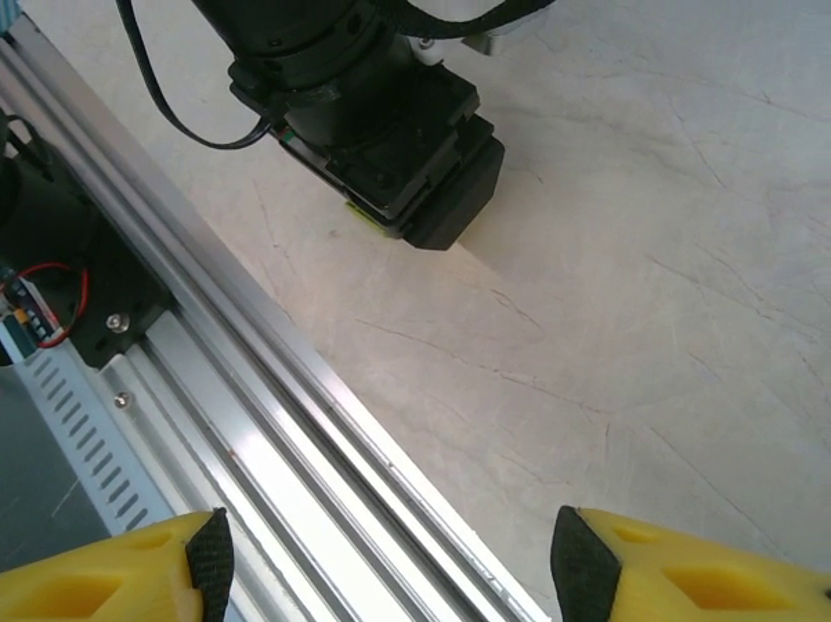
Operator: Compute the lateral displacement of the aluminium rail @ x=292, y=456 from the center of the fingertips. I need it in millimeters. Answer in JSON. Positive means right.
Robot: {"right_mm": -51}
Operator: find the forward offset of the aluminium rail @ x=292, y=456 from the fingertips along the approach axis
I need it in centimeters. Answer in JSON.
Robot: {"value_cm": 16.8}
